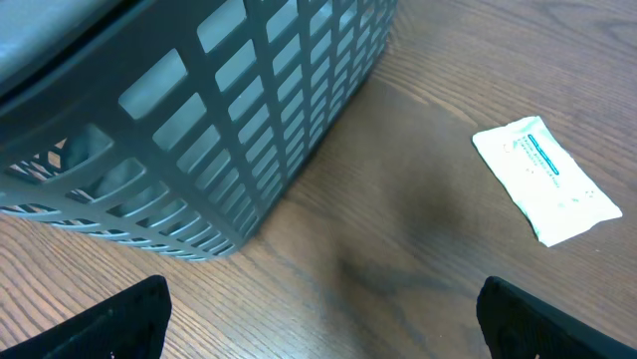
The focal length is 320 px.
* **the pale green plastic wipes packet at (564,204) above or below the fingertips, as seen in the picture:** above
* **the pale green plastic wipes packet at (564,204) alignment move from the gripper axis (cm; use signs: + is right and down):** [23.8, 8.7]
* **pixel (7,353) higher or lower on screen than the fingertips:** lower
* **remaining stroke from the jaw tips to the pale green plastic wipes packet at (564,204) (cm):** 20.0
